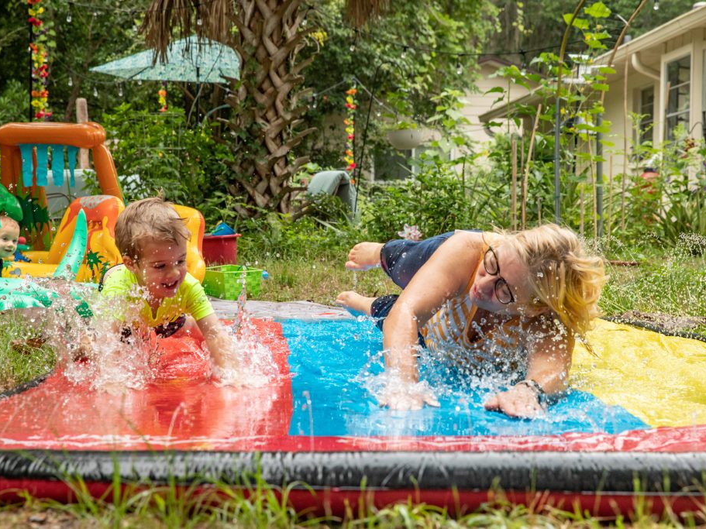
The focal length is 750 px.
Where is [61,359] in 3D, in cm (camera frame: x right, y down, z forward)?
(-122, 40, 314)

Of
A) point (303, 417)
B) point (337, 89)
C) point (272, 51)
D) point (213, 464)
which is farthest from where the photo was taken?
point (337, 89)

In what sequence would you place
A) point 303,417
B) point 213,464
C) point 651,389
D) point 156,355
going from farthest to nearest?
point 156,355
point 651,389
point 303,417
point 213,464

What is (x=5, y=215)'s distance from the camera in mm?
4971

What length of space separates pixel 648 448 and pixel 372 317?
1.90 metres

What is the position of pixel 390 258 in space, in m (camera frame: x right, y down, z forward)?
(0.19, -0.03, 3.66)

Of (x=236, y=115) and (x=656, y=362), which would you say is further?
(x=236, y=115)

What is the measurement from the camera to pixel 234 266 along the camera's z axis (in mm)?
5584

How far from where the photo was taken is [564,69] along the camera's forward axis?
22.5ft

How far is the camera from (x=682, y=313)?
14.7 ft

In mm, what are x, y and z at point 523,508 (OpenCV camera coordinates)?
(390, 559, 1715)

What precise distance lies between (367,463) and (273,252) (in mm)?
5649

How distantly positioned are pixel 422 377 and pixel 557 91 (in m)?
4.50

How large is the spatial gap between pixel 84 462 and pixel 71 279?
103 inches

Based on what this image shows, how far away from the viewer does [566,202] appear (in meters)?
7.92

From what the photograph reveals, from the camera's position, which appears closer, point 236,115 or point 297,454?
point 297,454

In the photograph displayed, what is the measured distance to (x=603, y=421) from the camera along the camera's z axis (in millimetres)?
2344

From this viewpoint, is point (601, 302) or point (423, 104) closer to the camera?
point (601, 302)

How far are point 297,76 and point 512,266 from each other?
19.0 feet

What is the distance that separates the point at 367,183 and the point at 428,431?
986 cm

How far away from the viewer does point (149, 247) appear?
2.94m

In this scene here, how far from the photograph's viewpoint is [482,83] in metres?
23.7

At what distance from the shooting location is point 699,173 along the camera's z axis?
8435mm
